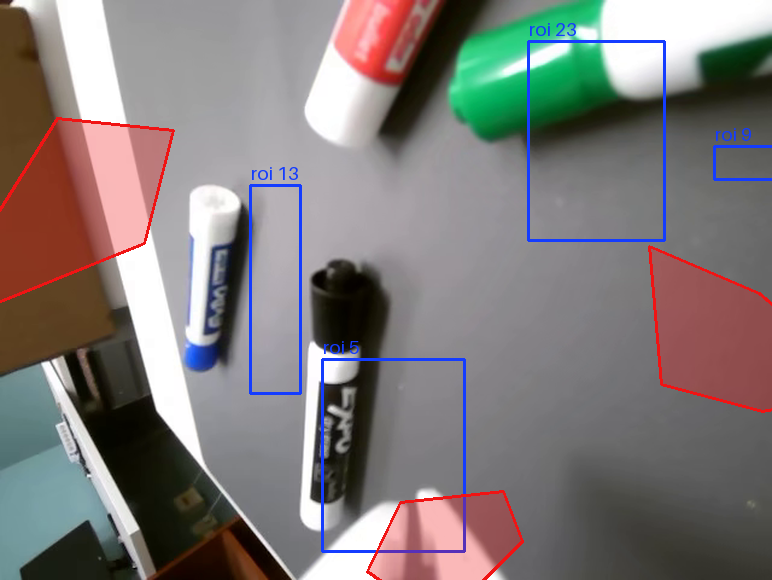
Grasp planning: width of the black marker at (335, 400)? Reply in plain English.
0.017 metres or so.
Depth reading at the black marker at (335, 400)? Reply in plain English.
That's 0.139 metres.
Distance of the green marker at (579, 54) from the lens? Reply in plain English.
It's roughly 0.059 metres from the lens.
